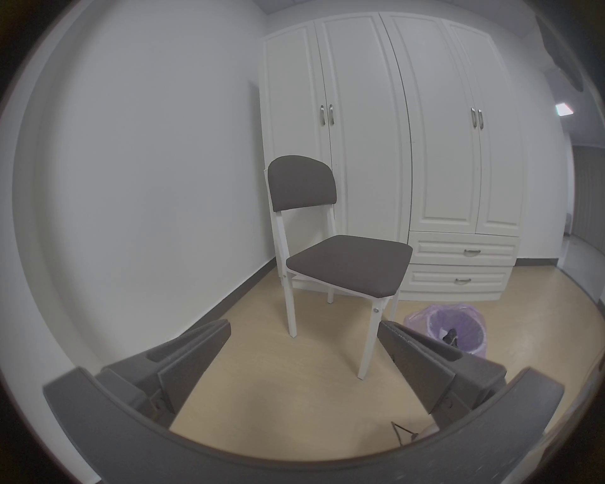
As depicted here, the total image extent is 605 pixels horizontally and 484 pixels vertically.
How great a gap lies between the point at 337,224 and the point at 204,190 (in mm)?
741

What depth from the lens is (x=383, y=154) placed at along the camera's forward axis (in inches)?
26.83

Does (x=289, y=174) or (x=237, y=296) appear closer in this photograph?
(x=289, y=174)

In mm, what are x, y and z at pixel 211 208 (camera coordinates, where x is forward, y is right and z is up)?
(819, -498, 187)

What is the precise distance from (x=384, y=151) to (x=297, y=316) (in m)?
0.977

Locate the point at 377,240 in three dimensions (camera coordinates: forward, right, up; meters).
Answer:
(0.673, 0.324, 0.009)

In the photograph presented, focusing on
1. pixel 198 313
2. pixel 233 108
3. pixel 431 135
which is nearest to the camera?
pixel 431 135

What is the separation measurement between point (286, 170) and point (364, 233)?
531mm

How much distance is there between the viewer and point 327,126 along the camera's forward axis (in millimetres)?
721

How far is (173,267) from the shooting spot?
625 millimetres

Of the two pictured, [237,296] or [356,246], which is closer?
[356,246]

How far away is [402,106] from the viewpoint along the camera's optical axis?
22.14 inches

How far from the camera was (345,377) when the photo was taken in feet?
1.672

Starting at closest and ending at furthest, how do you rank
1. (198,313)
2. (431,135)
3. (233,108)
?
(431,135) → (198,313) → (233,108)

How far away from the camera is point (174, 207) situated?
61.6 centimetres

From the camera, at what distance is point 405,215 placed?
2.421 feet

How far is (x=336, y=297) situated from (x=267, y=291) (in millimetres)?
480

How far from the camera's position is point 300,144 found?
2.621 feet

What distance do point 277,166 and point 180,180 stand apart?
50.1 centimetres

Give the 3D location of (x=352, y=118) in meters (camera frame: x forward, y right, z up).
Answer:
(0.667, 0.247, 0.617)

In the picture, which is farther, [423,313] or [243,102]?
[243,102]

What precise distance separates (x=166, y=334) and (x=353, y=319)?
94.3 cm

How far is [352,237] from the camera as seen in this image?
0.748 meters
